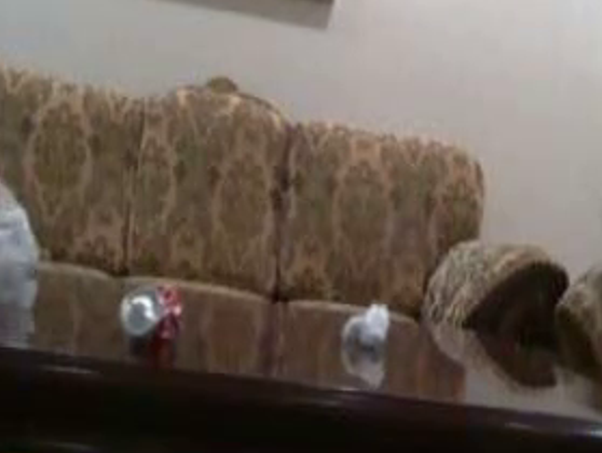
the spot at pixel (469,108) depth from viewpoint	299.0 centimetres
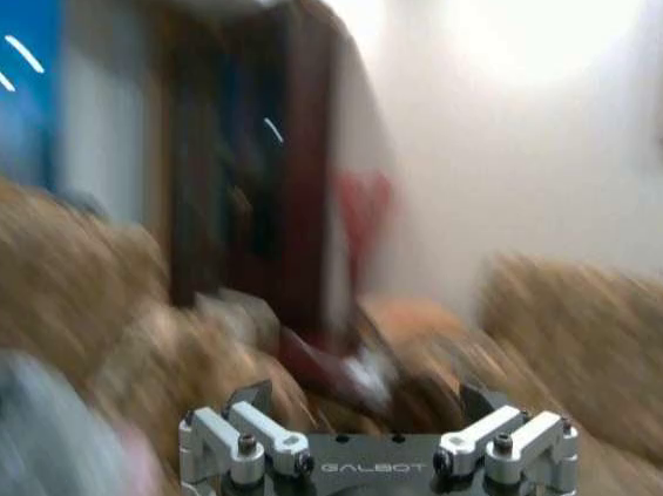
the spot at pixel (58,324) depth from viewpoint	123.4 centimetres
